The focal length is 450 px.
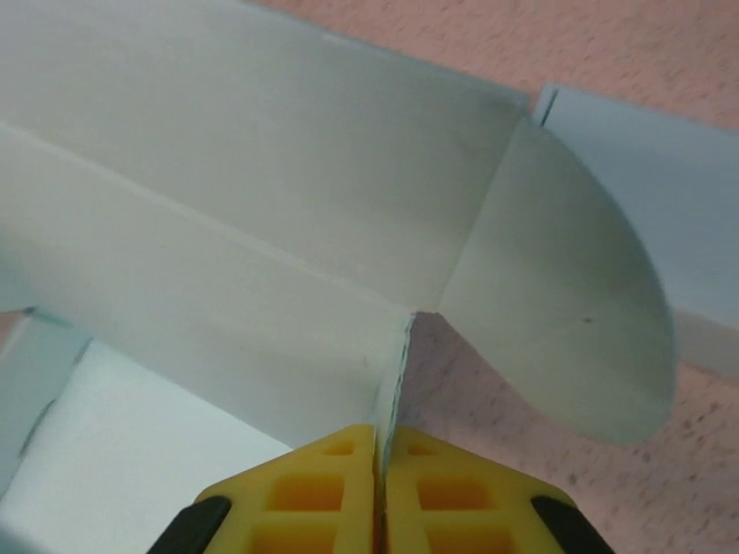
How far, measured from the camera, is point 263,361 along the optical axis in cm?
14.9

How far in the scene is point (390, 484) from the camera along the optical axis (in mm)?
67

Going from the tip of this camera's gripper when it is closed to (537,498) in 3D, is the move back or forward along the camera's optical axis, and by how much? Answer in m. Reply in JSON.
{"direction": "back", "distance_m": 0.031}

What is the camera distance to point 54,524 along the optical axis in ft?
0.645

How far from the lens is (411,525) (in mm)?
57

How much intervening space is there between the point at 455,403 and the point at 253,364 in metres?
0.104

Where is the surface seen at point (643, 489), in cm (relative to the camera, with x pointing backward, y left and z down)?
(-19.3, -11.8, 9.0)

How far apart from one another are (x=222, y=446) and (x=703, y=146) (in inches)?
10.37

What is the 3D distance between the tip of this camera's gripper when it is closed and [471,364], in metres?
0.137

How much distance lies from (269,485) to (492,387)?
0.546 feet

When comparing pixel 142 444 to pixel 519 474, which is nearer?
pixel 519 474

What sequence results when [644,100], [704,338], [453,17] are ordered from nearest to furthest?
[704,338] < [644,100] < [453,17]

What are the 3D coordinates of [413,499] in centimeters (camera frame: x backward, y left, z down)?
(-6.3, -0.6, 3.1)

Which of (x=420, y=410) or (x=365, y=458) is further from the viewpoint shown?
(x=420, y=410)

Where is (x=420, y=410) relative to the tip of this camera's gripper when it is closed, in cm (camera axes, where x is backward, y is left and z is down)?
(-12.1, -2.2, 2.6)

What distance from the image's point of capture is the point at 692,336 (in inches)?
7.63

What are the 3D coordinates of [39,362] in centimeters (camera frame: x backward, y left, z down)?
(-20.2, 14.9, 3.7)

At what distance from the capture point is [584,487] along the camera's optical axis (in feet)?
0.641

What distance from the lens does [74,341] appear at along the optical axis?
21.5cm

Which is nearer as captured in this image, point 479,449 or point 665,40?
point 479,449

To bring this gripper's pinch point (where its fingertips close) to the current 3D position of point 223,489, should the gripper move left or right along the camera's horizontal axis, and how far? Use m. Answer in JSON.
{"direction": "left", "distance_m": 0.023}

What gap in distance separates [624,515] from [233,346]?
0.176m

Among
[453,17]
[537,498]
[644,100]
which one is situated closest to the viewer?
[537,498]

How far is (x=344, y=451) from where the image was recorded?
81mm

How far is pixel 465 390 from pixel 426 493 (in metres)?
0.151

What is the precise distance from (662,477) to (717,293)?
83mm

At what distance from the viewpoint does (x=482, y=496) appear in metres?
0.068
